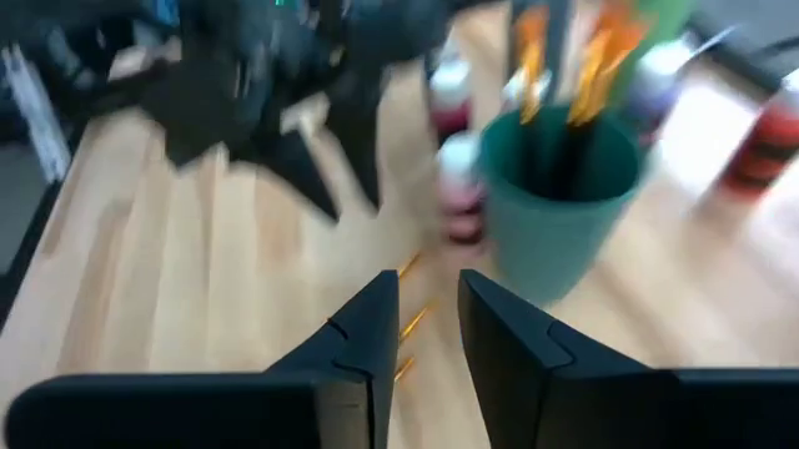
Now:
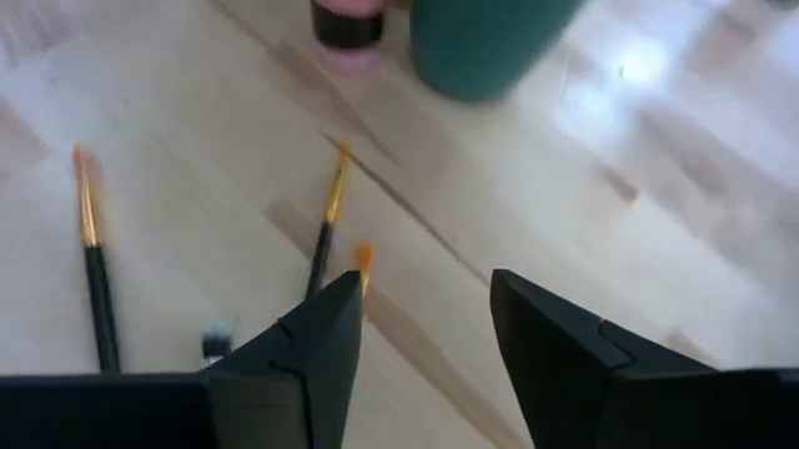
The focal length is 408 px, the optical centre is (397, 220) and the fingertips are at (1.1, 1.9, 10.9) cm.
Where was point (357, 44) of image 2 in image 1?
[461, 242]
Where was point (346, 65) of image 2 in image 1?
[453, 255]
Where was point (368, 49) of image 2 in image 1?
[469, 247]
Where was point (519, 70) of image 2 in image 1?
[567, 282]
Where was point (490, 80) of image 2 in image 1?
[548, 286]
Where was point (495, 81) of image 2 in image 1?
[552, 288]
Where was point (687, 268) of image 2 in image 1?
out of view
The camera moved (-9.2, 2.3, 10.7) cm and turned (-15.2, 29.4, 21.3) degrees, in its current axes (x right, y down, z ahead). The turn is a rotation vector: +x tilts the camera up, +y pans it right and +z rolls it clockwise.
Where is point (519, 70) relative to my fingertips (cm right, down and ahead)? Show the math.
Match in image 1: (567, 282)
Lens distortion: small
Corrected for the turn = (567, 282) rotated by (15.2, -29.4, -21.3) degrees = (343, 149)
Shift in x = 343 - 519 = -176 px
Pixels from centre = 343 - 397 = -54 px
Depth = (focal length * move right - pixels from centre * move ahead) / shift = (408 * (-9.2) - (-54) * 10.7) / (-176) = (-3753.6 - (-577.8)) / (-176) = -3175.8 / (-176) = 18.0 cm
Right of the camera = (x - centre x) * depth / focal length = (519 - 397) * 18.0 / 408 = 5.4 cm
Down from the camera = (y - centre y) * depth / focal length = (70 - 220) * 18.0 / 408 = -6.6 cm
From the fingertips = (right, down, depth) - fingertips = (5.4, -6.6, 18.0) - (1.1, 1.9, 10.9) = (4.3, -8.5, 7.1) cm
Between the fingers? no
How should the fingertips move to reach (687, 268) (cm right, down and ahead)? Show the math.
Match in image 1: out of view, so can't triangulate
Estimated depth ~ 17.8 cm
Right of the camera = (x - centre x) * depth / focal length = (687 - 397) * 17.8 / 408 = 12.7 cm
Down from the camera = (y - centre y) * depth / focal length = (268 - 220) * 17.8 / 408 = 2.1 cm
From the fingertips = (right, down, depth) - fingertips = (12.7, 2.1, 17.8) - (1.1, 1.9, 10.9) = (11.6, 0.2, 6.9) cm
Between the fingers? no
